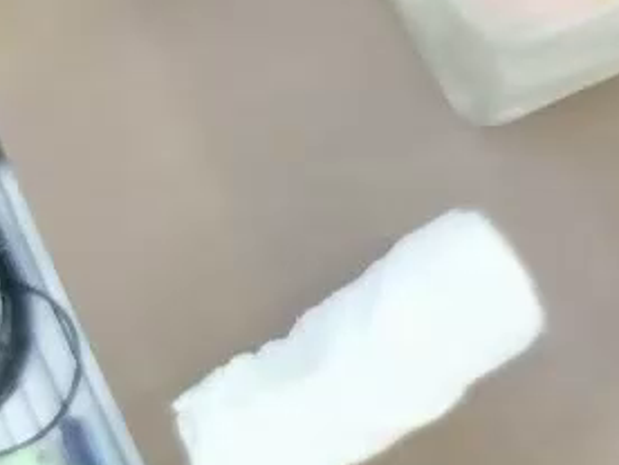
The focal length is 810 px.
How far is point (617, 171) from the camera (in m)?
0.475
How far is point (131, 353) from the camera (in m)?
0.507
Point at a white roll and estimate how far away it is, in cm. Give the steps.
Pixel: (377, 360)
Edge pixels: (302, 314), (393, 443)
Size in the image = √((393 − 302)² + (443 − 314)²) = 158 px
Real size ≈ 8.6 cm
Depth = focal length × real size / size in the image = 810 × 8.6 / 158 = 44.1 cm
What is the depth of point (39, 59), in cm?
52.5
